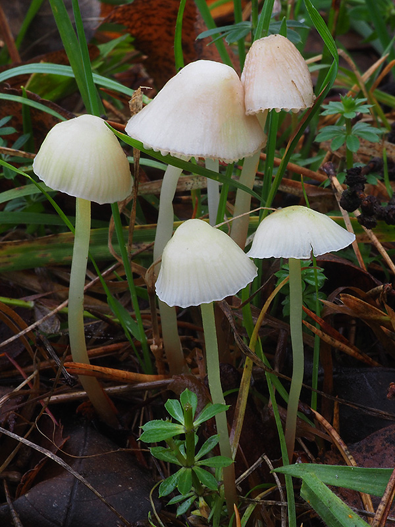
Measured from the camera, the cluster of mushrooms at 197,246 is 14.6 cm away.
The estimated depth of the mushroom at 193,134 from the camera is 14.9 cm.
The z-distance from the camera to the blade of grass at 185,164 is 15.9 cm.
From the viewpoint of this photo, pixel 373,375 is 18.0 cm away.
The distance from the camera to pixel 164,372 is 18.8 cm.
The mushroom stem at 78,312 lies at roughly 17.6 cm from the camera.
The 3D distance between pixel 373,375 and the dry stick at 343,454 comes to 2.4 cm.
